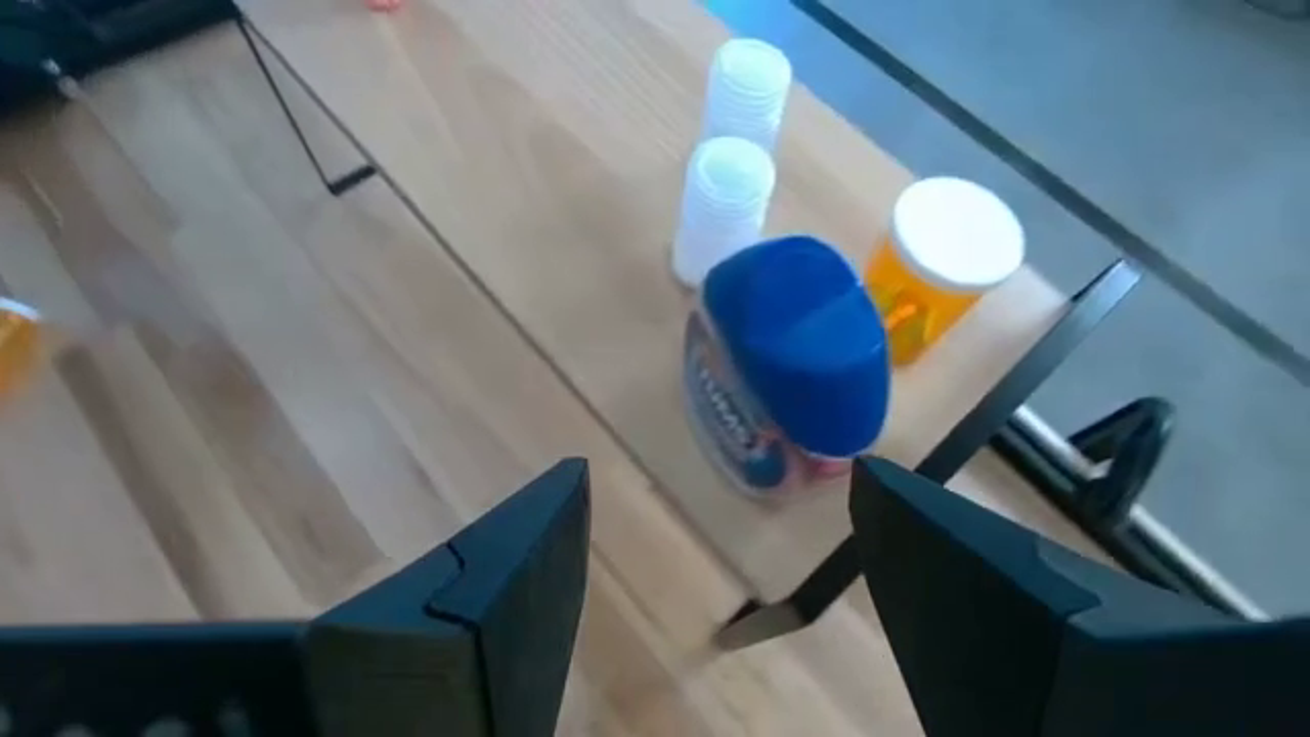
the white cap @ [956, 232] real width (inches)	1.7
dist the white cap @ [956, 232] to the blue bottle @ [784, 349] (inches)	3.7
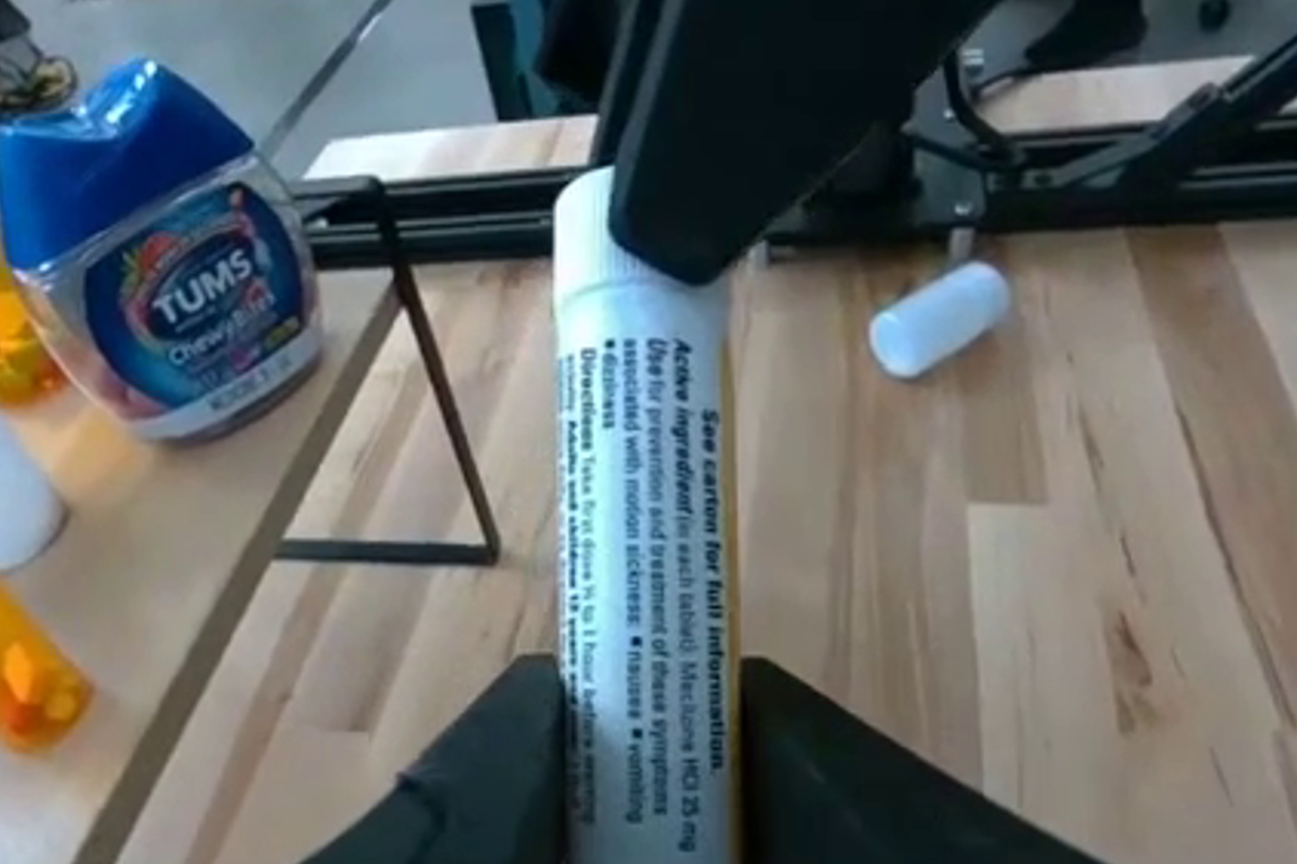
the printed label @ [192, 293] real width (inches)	2.3
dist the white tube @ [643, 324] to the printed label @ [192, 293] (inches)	7.8
